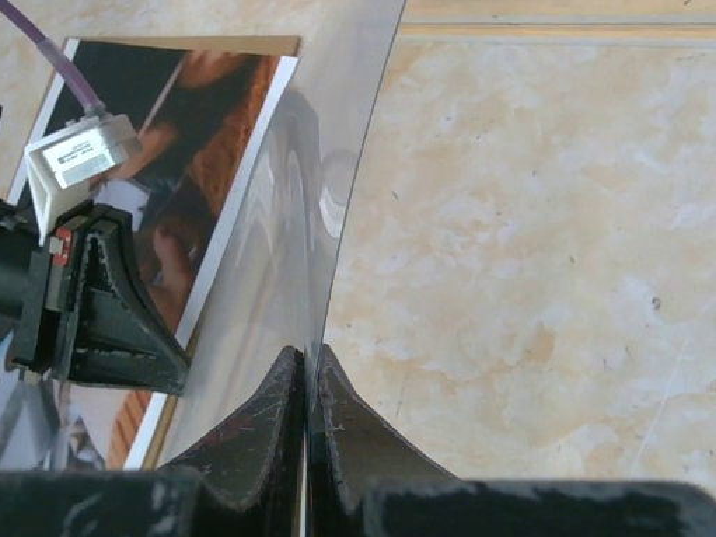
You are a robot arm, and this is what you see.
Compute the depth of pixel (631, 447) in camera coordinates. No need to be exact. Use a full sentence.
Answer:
Along the camera's viewing axis, pixel (631, 447) is 11 in out.
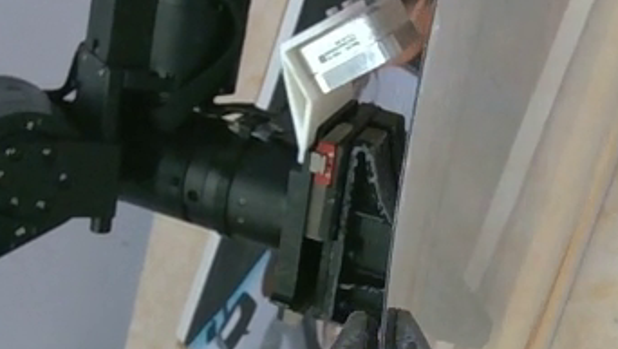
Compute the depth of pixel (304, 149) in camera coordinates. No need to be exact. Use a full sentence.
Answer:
Along the camera's viewing axis, pixel (304, 149) is 14 in out.
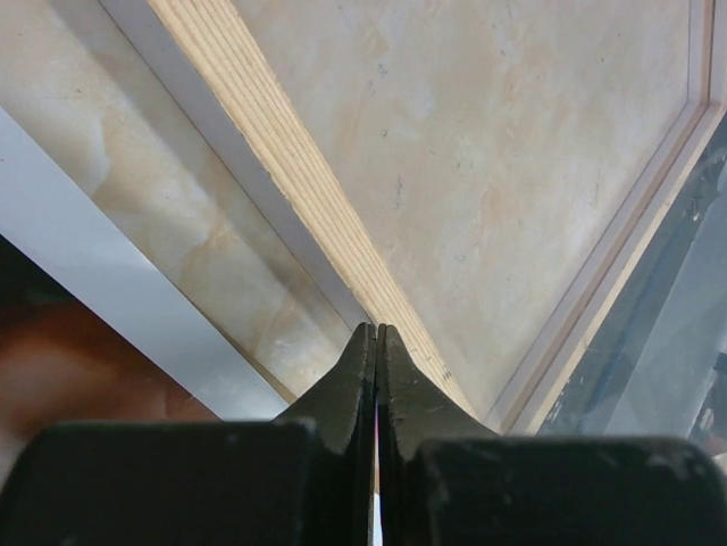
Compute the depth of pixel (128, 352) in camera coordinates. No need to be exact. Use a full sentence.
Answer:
Along the camera's viewing axis, pixel (128, 352) is 5 in out.
